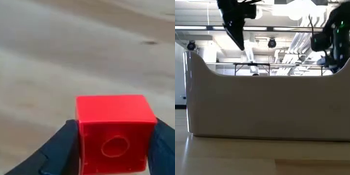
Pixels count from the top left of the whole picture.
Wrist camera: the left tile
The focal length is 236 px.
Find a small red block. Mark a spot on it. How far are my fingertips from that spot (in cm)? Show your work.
Where the fingertips would meet: at (111, 129), depth ~ 10.9 cm
Small red block: at (115, 135), depth ~ 9.4 cm
Forward = object depth - fingertip depth = 9.4 - 10.9 = -1.5 cm
Right of the fingertips ~ 0.0 cm
Down from the fingertips ~ 0.0 cm
Straight-line distance = sqrt(forward**2 + right**2 + down**2) = sqrt((-1.5)**2 + 0.0**2 + 0.0**2) = 1.5 cm
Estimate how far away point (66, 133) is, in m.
0.090
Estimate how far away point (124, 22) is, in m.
0.188
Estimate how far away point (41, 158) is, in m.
0.069
